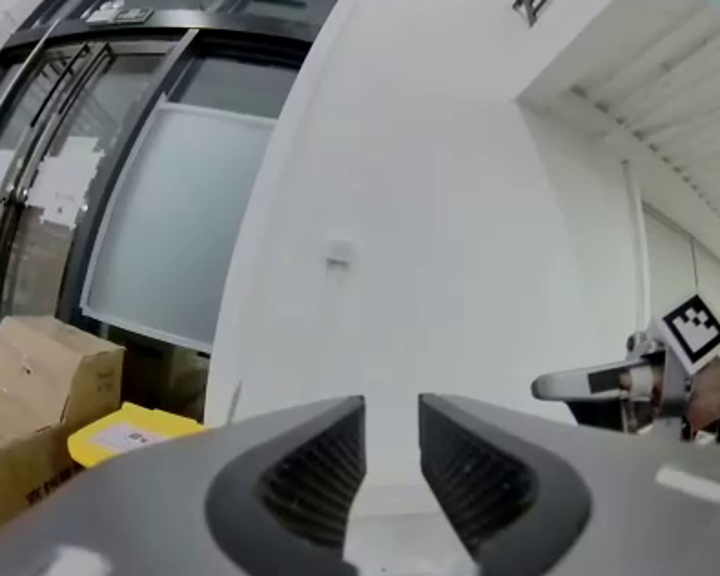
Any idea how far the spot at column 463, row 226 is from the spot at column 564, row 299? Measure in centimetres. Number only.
68.4
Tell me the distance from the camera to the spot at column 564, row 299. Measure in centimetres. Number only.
118.8
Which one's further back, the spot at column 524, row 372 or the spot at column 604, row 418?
spot at column 524, row 372
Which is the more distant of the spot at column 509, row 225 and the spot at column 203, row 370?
spot at column 203, row 370
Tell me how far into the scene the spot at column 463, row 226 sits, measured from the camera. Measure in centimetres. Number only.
112.1
